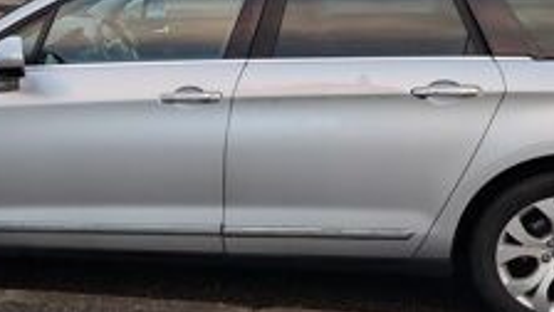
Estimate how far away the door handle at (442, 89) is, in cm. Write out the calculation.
Opposite edges: (410, 91), (482, 89)
Real size ≈ 25.1 cm
Size in pixels = sqrt((482 - 410)^2 + (91 - 89)^2) = 72 px
Focal length ≈ 820 px
Depth = focal length * real size / size in pixels = 820 * 25.1 / 72 = 285.9 cm
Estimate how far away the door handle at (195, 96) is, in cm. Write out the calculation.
Opposite edges: (160, 95), (222, 94)
Real size ≈ 22.8 cm
Size in pixels = sqrt((222 - 160)^2 + (95 - 94)^2) = 62 px
Depth = focal length * real size / size in pixels = 820 * 22.8 / 62 = 301.5 cm
